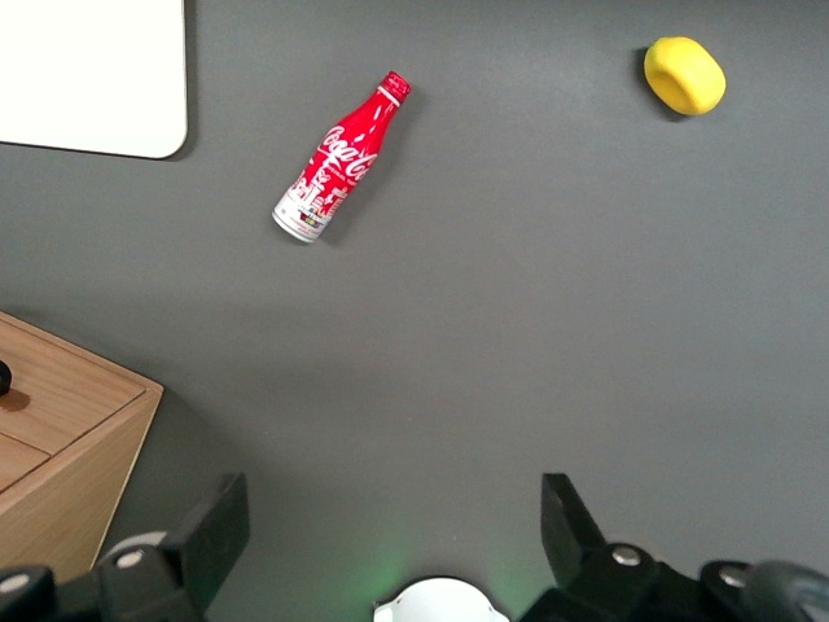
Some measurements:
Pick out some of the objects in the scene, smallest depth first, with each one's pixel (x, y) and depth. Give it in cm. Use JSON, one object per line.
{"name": "yellow lemon", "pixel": [679, 70], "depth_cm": 46.0}
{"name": "red coca-cola bottle", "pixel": [346, 153], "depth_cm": 47.8}
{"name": "wooden drawer box", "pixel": [74, 423], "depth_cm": 47.9}
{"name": "white rectangular board", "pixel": [109, 77], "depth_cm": 50.8}

